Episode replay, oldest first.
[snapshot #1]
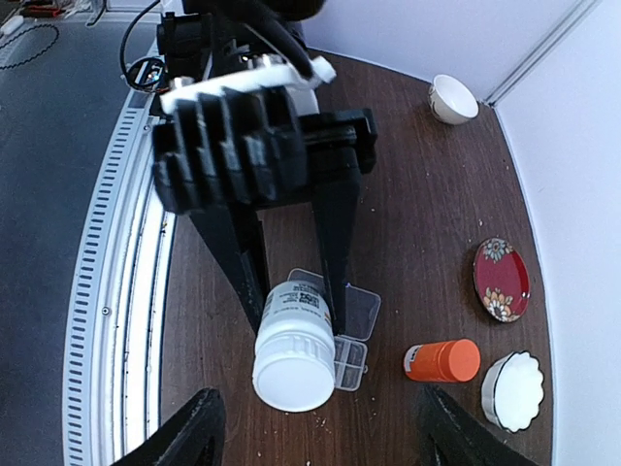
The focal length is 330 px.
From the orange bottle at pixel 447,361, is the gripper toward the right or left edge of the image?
Left.
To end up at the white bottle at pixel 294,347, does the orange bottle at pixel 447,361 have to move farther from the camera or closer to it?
Closer.
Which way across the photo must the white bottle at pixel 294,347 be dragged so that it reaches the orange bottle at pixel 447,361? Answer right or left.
Right.
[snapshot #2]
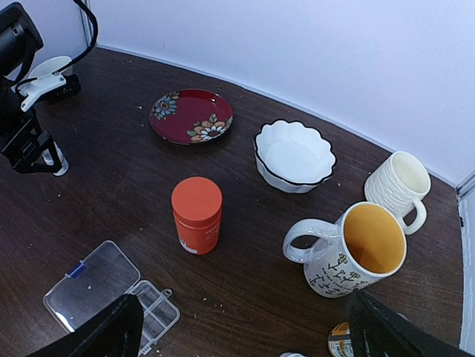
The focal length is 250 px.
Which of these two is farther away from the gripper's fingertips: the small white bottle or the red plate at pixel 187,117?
The red plate.
